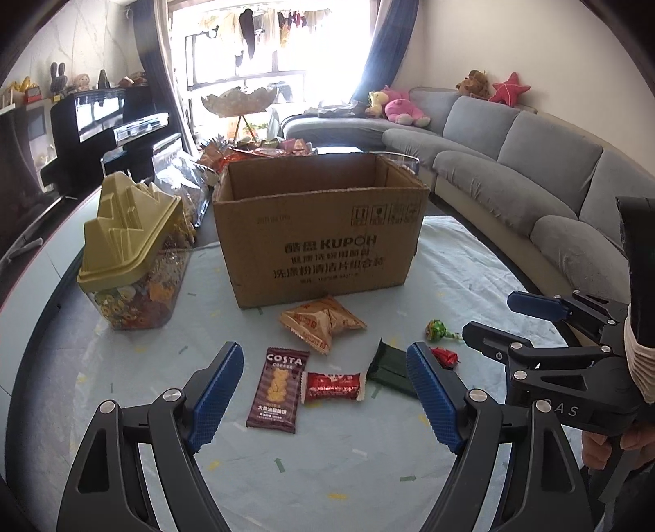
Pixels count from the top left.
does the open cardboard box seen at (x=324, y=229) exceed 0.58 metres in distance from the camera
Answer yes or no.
No
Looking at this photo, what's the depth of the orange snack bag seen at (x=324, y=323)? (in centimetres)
25.6 centimetres
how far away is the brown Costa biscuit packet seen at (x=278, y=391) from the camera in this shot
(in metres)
0.222 metres
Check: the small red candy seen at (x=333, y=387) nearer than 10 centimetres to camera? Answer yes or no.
No
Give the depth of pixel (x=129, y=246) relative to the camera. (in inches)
8.9 inches
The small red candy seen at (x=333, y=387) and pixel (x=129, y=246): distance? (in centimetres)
27.0 centimetres
